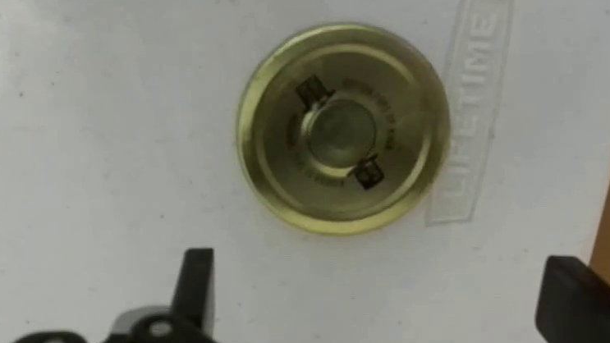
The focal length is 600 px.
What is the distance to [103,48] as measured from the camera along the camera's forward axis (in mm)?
187

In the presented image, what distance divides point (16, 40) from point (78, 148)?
0.037m

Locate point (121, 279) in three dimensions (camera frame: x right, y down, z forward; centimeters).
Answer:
(-6.4, 3.8, 20.5)

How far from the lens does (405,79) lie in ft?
0.619

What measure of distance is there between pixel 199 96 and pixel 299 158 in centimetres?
3.8

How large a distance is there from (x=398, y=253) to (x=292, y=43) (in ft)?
0.261

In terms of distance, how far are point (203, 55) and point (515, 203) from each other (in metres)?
0.114

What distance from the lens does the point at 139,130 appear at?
193 millimetres

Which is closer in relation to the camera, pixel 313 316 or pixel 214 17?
pixel 214 17

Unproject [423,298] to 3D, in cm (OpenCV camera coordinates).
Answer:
(4.1, 4.5, 21.2)

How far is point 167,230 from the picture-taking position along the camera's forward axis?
20.2 cm

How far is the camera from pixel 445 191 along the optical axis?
203mm

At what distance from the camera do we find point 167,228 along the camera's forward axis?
20.1cm

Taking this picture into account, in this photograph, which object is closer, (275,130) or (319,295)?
(275,130)

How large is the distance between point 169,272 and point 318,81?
0.083 meters

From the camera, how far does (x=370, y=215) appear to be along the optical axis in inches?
7.73

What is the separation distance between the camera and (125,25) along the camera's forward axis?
7.30 inches

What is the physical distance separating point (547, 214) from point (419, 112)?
5.9cm

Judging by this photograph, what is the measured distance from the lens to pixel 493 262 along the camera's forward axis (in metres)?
0.210

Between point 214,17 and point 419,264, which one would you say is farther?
point 419,264

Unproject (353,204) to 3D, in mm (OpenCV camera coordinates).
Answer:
(15, 11, 195)
